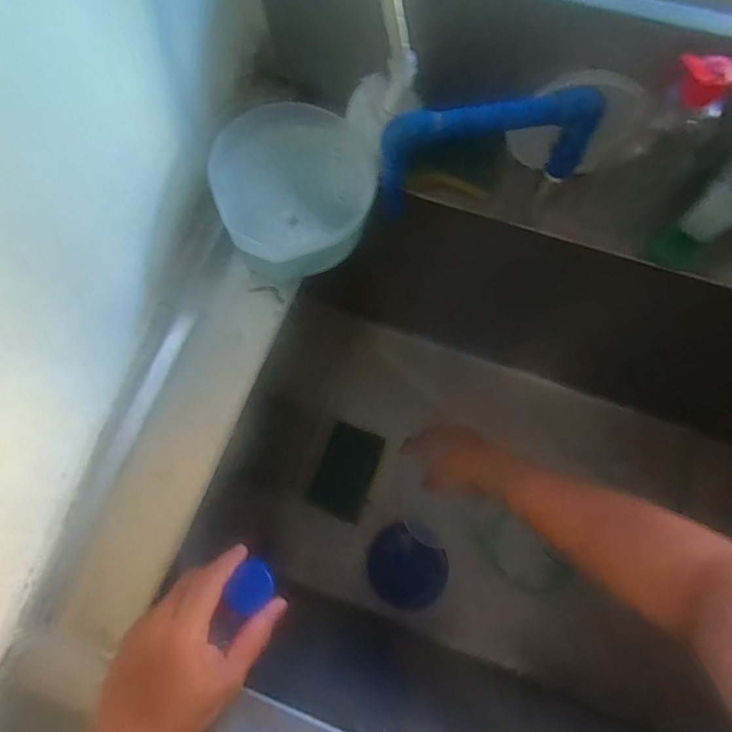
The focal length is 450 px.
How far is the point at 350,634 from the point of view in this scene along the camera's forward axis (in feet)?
1.958

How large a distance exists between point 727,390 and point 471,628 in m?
0.528

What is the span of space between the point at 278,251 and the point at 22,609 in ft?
1.110

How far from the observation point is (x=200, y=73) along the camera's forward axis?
397mm

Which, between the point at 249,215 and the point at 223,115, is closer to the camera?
the point at 249,215

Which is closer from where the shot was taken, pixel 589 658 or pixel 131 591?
pixel 131 591

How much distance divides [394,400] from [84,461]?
53.2 cm

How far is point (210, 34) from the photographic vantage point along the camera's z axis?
39.7 cm

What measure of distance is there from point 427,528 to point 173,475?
1.440ft

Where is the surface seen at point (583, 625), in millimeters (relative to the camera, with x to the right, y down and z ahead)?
(366, 437, 761)

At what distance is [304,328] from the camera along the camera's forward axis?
0.800 metres

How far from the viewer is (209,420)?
407 mm

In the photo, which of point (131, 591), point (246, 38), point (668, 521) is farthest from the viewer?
point (246, 38)

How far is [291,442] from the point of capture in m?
0.782

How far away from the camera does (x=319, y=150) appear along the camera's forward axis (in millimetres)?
418

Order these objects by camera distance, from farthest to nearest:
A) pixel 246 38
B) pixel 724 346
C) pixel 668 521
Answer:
1. pixel 724 346
2. pixel 246 38
3. pixel 668 521

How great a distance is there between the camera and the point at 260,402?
0.765 m

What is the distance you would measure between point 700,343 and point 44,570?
82.9cm

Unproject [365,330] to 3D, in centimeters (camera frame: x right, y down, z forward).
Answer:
(-0.2, -6.4, 81.5)

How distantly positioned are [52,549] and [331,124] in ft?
1.408

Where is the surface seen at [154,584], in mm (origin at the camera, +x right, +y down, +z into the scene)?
(-176, 181, 375)

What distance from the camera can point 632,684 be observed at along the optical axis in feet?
2.313

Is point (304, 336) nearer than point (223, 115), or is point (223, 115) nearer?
point (223, 115)
